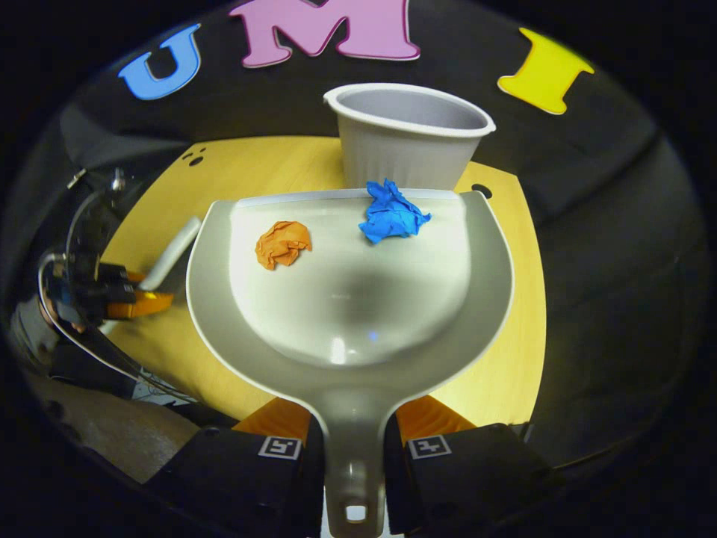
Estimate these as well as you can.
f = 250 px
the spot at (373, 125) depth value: 21.8 cm
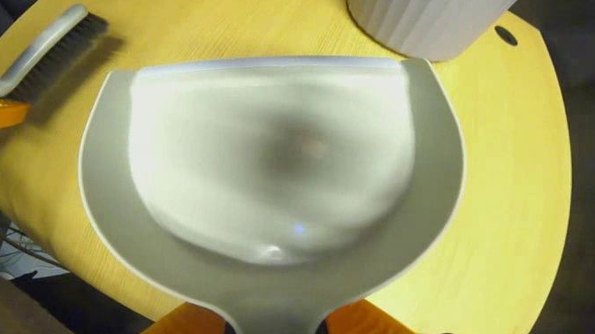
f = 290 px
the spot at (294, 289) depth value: 12.5 cm
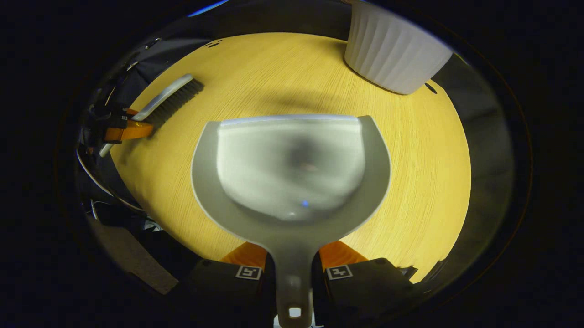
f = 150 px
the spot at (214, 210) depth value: 12.3 cm
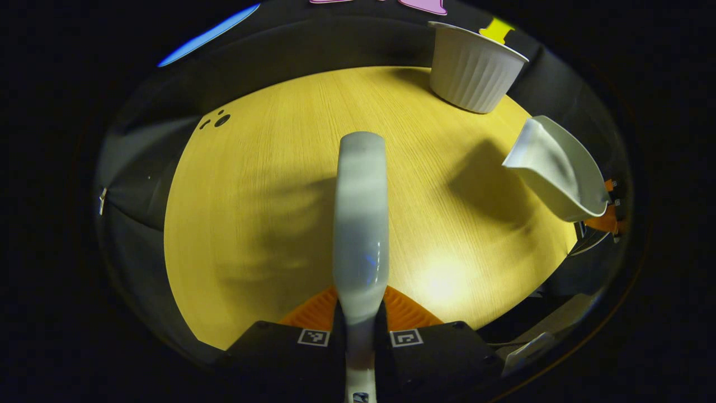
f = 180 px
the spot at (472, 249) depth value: 19.9 cm
